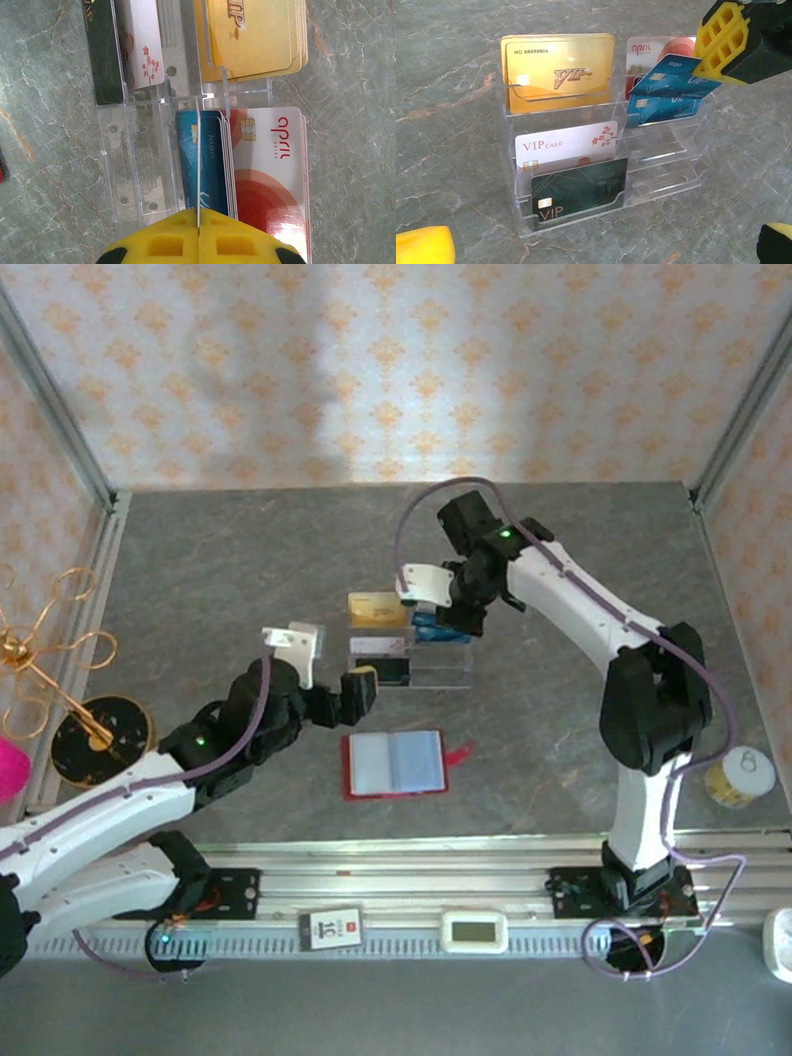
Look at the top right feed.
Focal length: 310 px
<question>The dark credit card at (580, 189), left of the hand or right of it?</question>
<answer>Left</answer>
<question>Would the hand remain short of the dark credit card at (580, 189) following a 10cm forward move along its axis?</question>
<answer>Yep</answer>
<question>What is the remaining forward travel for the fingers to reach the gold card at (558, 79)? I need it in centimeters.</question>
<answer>Around 16.4cm</answer>
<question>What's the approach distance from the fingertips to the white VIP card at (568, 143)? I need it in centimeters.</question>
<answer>Around 14.6cm</answer>
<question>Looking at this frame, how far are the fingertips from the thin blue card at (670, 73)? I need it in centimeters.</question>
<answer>Around 17.4cm</answer>
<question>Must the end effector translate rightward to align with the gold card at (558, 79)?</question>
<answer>Nope</answer>
